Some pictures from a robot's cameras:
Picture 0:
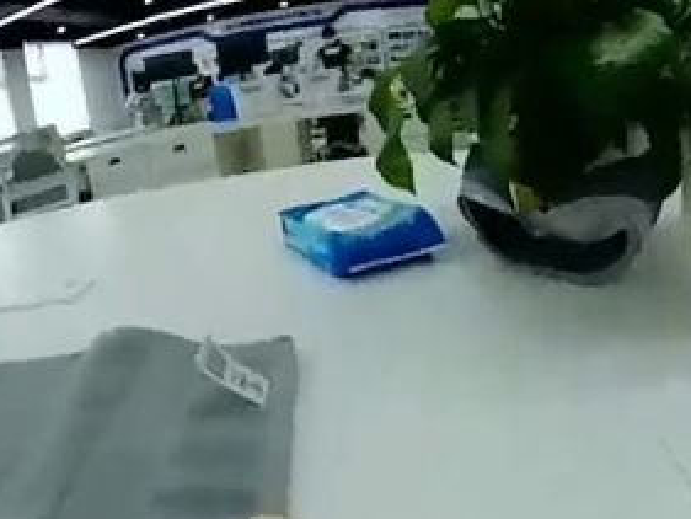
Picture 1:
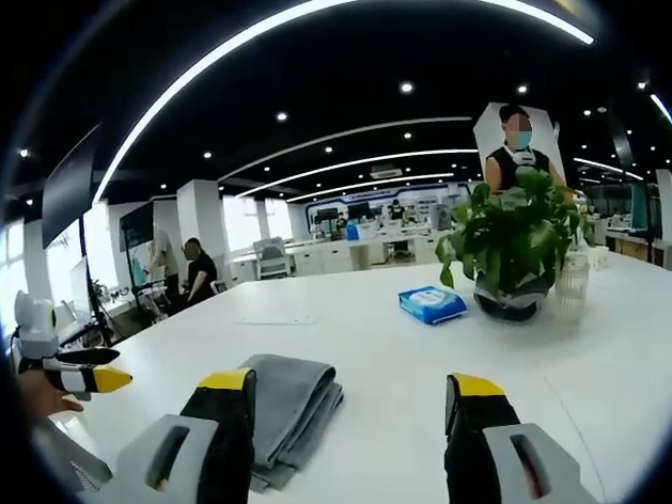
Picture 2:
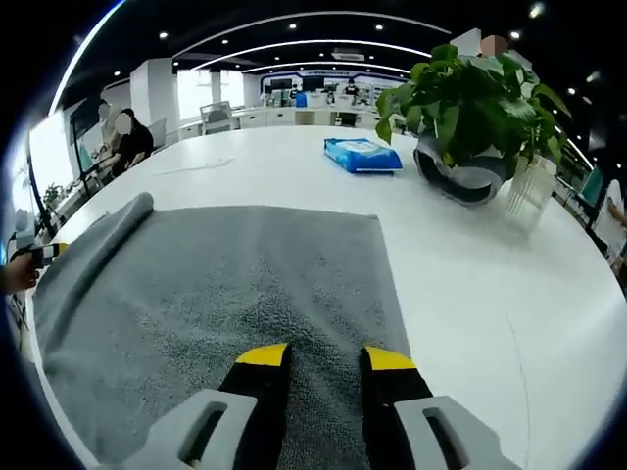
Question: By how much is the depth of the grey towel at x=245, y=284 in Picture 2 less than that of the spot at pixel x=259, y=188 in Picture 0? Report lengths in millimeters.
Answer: 725 mm

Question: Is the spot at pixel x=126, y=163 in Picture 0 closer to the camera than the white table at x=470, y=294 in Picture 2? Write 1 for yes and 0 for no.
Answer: 0

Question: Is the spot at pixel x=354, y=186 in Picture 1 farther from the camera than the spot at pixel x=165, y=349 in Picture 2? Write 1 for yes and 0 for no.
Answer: 1

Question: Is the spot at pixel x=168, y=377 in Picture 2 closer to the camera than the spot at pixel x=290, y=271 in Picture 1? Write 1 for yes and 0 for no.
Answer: 1

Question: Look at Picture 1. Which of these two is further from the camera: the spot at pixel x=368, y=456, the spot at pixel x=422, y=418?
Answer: The spot at pixel x=422, y=418

